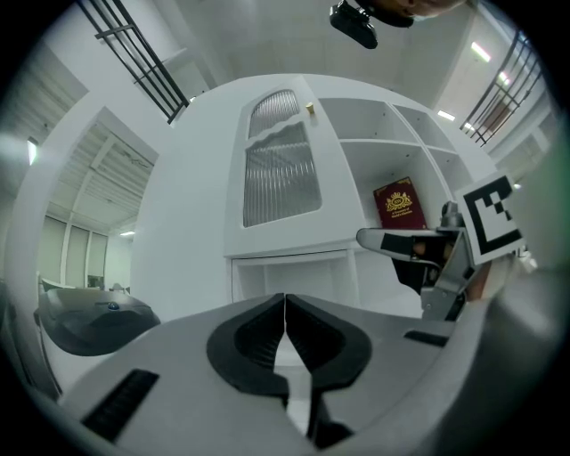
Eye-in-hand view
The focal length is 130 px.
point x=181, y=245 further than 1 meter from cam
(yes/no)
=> No
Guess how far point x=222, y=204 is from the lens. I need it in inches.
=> Point x=222, y=204 sits about 26.2 inches away.
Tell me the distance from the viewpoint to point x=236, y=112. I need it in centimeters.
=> Somewhere near 92.8 centimeters.
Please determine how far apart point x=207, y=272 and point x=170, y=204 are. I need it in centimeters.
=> Approximately 58.1 centimeters.
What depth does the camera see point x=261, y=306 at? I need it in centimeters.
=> I'd estimate 8.3 centimeters.
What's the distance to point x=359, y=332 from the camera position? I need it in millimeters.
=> About 51 millimeters from the camera.
